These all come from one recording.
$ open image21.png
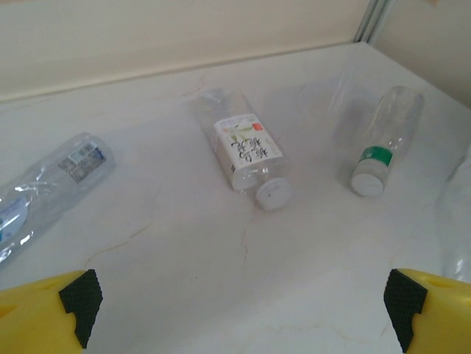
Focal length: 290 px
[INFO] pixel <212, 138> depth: 39 cm.
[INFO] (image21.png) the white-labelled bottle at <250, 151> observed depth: 34 cm.
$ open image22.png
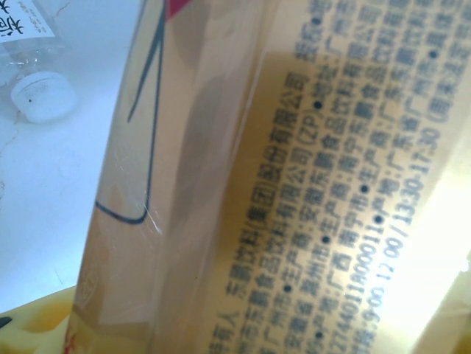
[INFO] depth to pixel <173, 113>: 6 cm.
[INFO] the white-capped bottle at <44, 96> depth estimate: 20 cm.
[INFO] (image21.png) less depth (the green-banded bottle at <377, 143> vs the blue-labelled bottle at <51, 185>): The blue-labelled bottle.
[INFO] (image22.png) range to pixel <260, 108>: 5 cm.
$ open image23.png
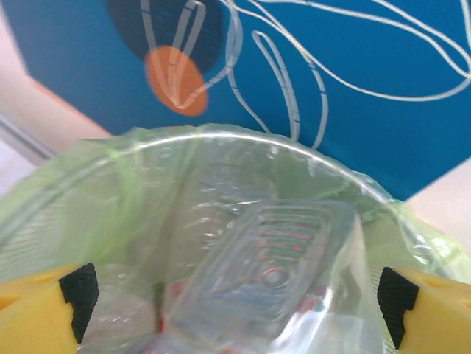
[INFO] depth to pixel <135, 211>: 19 cm.
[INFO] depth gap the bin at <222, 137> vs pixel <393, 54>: 5 cm.
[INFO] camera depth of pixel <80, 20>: 24 cm.
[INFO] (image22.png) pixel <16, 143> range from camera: 22 cm.
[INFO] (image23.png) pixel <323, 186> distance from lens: 20 cm.
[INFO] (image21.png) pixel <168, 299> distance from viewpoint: 27 cm.
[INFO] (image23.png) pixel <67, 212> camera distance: 15 cm.
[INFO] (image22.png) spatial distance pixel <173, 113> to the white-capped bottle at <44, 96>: 20 cm.
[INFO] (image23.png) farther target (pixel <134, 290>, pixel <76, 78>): Pixel <76, 78>.
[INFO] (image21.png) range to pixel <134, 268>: 28 cm.
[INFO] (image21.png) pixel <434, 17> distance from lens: 61 cm.
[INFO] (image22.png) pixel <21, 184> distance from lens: 21 cm.
